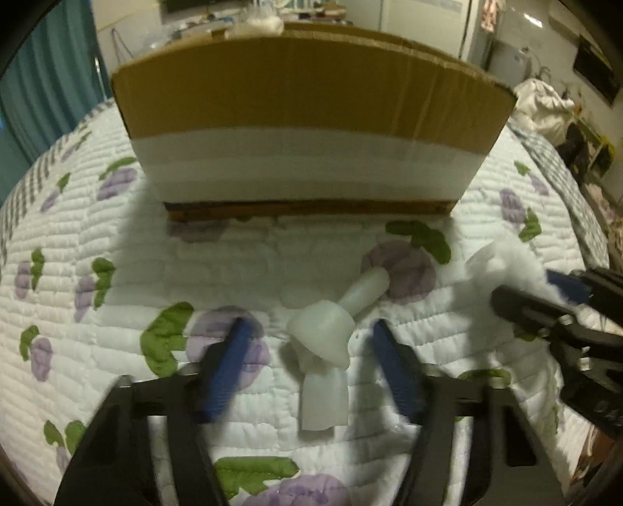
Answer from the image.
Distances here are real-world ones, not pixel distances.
### how far is it pixel <321, 424> to pixel <441, 380>
Roughly is fine.
It comes to 2 in.

### depth check: pixel <363, 153> vs pixel <351, 194>, which is farther
Pixel <351, 194>, by depth.

### Let me know the depth of pixel <243, 406>. Roughly is fine.
It's roughly 4 in from the lens.

### Compared with pixel <388, 310>, is pixel <321, 424> farther from the camera? True or false?
false

### distance from camera to pixel <407, 354>? Roughly is fine.
I'd say 3 in.

### What's the distance to pixel <441, 380> from the camera position? Roughly is fine.
Maybe 3 in.

